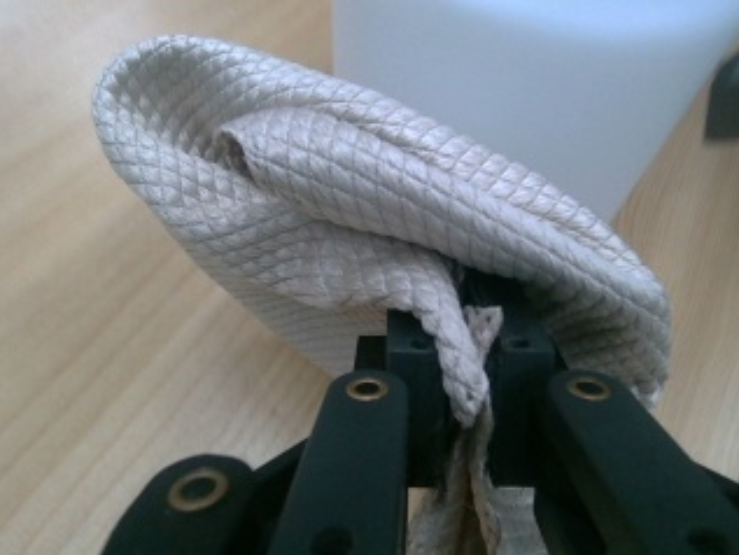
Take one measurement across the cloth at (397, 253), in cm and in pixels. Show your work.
Actual span ≈ 12.5 cm
Edge pixels: (94, 102), (661, 386)
Apparent span = √((661 - 94)² + (386 - 102)²) = 634 px
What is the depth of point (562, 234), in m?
0.089
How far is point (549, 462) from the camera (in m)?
0.073
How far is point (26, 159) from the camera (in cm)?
20.1
